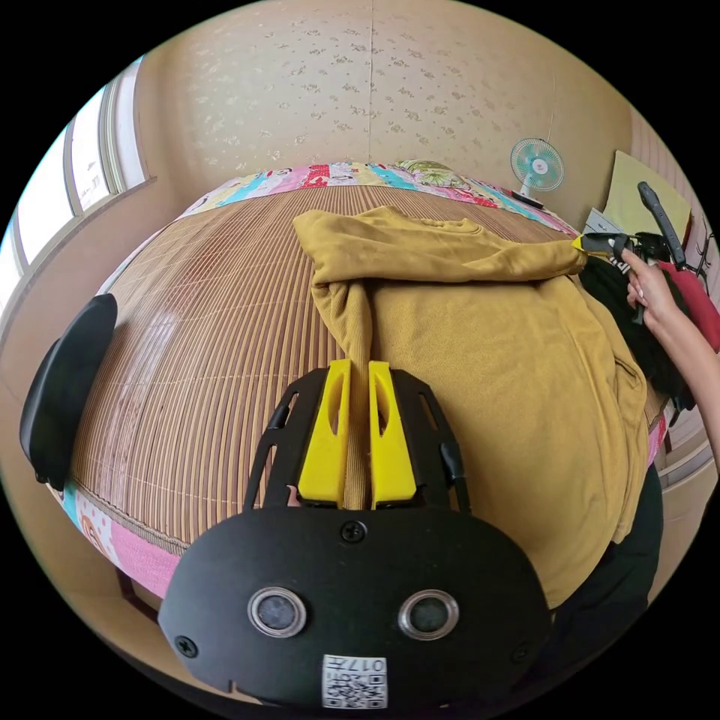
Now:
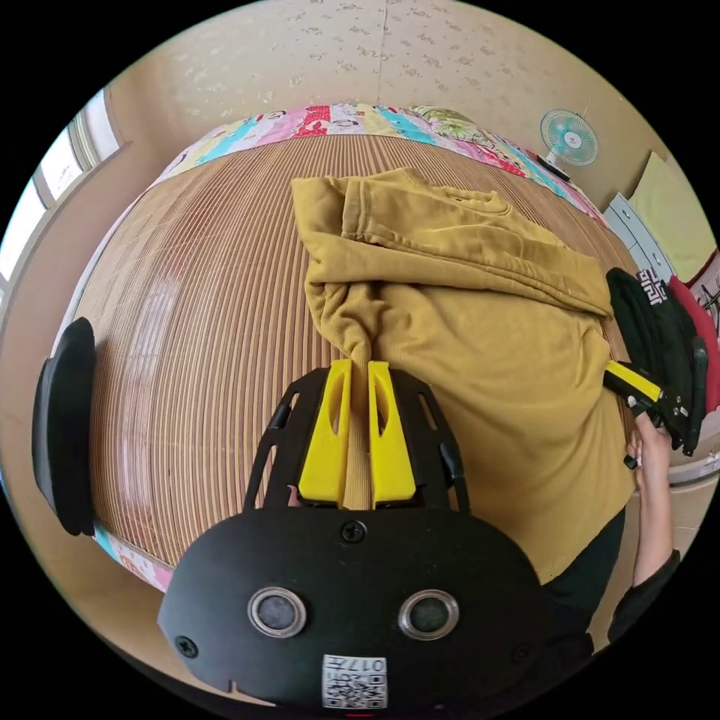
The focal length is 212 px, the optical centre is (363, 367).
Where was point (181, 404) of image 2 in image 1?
[191, 351]
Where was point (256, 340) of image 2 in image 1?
[268, 302]
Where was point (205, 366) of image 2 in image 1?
[221, 322]
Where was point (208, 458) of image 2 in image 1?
[204, 390]
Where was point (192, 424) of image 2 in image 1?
[197, 364]
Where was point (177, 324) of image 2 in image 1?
[200, 299]
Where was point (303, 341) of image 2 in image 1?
[307, 300]
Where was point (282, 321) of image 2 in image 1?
[291, 289]
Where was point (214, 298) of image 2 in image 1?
[236, 281]
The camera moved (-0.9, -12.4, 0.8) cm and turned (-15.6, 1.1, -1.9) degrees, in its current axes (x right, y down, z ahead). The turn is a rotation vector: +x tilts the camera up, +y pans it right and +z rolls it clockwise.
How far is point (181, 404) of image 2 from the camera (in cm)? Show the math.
In image 1: (191, 351)
Lens distortion: too large to triangulate
Depth ≈ 18.5 cm
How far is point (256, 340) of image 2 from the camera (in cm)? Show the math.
In image 1: (268, 302)
Lens distortion: too large to triangulate
Depth ≈ 21.0 cm
